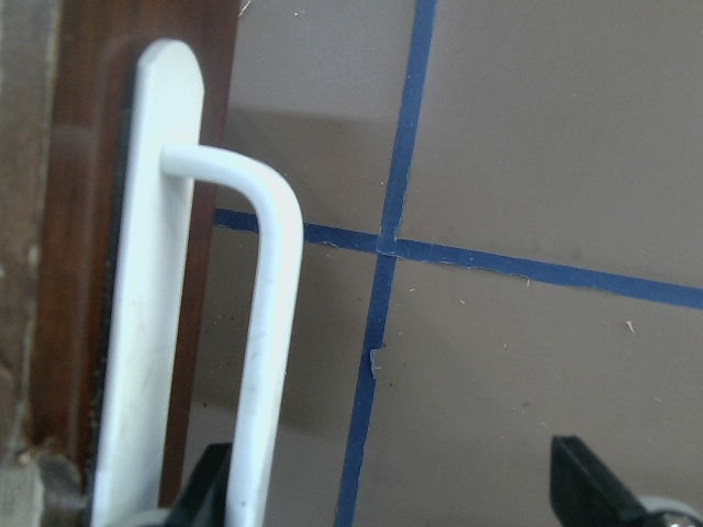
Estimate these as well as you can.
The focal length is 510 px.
Q1. Please say if the white handle at <165, 148> is on the left or right of the tool.
A1. Left, as far as I can tell.

Q2. Where does the white handle at <165, 148> lie vertically with respect to the gripper's line of approach, according to the wrist camera?
A2. Jog 0.088 metres up.

